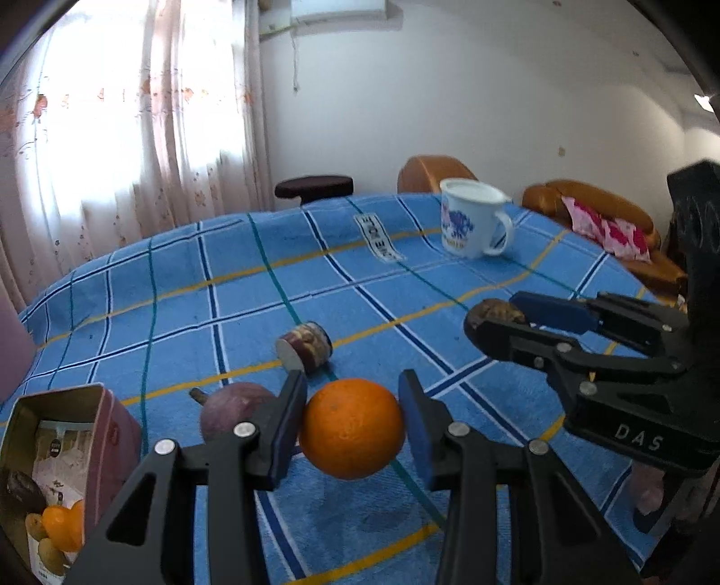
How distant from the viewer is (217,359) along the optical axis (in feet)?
0.69

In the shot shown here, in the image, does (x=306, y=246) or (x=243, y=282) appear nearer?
(x=243, y=282)

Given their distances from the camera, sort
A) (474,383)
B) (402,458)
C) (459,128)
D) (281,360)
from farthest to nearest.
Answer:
(459,128)
(281,360)
(474,383)
(402,458)

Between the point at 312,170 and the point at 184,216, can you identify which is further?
the point at 312,170

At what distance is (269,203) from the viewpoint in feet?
7.38

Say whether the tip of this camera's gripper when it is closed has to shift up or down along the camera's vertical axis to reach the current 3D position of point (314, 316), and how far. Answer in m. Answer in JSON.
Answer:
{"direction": "up", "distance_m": 0.027}

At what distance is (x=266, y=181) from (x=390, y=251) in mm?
2175

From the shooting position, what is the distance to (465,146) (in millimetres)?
2004

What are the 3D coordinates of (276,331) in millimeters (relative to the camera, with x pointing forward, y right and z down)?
(241, -68, 22)

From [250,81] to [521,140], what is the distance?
245.3 cm

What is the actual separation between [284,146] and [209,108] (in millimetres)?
925

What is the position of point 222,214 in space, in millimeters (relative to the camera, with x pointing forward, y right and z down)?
(1647, -883, -632)

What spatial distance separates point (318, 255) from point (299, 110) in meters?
2.35

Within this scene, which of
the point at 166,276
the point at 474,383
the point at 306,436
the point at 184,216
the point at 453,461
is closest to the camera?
the point at 453,461

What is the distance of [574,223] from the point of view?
1.61 m

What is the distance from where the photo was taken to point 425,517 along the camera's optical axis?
0.11m

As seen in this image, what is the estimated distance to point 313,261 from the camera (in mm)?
347

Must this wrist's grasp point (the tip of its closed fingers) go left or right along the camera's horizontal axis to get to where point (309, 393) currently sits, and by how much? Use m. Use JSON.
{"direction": "left", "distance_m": 0.030}

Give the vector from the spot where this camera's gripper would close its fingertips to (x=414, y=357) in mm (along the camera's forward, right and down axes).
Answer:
(80, 50, 4)

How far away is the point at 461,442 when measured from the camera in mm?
71

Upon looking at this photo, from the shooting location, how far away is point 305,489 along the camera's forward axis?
0.13 metres

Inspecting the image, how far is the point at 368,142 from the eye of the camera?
2.09 meters

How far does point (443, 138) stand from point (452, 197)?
7.355 ft

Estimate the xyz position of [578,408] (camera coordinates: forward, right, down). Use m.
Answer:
(0.064, 0.076, 0.033)

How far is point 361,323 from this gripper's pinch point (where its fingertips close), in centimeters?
12.0

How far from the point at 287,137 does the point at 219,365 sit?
249.4 centimetres

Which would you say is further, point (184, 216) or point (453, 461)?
point (184, 216)
